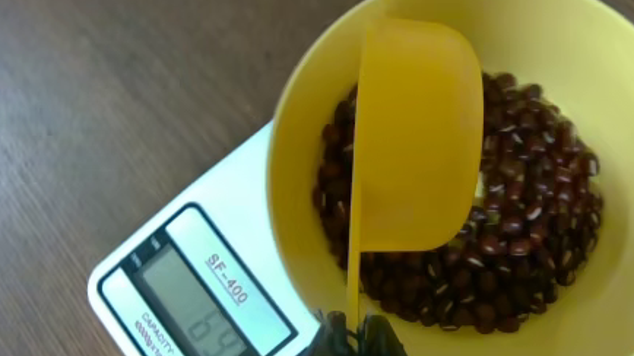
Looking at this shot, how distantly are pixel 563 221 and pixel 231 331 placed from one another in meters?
0.130

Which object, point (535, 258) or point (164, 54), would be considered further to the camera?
point (164, 54)

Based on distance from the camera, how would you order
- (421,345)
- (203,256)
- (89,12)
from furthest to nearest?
(89,12)
(203,256)
(421,345)

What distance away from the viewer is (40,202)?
0.229 m

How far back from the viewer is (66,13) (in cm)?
24.2

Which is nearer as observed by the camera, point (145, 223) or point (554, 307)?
point (554, 307)

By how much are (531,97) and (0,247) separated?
235mm

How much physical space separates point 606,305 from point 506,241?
3.5 cm

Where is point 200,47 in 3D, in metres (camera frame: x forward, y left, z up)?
(0.232, 0.055, 0.063)

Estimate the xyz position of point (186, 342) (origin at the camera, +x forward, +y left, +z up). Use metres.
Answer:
(0.193, 0.051, -0.064)

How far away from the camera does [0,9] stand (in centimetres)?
24.7

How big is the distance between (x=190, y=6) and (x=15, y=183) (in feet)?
0.379

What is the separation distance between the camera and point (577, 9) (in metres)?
0.130

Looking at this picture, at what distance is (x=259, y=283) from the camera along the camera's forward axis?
0.189 m

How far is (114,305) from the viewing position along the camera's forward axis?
0.201 m

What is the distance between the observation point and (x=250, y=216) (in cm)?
19.2

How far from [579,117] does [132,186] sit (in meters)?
0.189

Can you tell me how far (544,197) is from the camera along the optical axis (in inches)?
6.14

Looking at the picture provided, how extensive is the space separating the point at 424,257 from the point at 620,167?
2.77 inches

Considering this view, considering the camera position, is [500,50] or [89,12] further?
[89,12]

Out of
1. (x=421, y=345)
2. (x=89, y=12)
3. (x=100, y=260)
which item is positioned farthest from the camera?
(x=89, y=12)

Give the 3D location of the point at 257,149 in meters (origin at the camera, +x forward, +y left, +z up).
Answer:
(0.196, 0.023, 0.012)

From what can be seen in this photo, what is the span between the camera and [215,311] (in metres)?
0.192
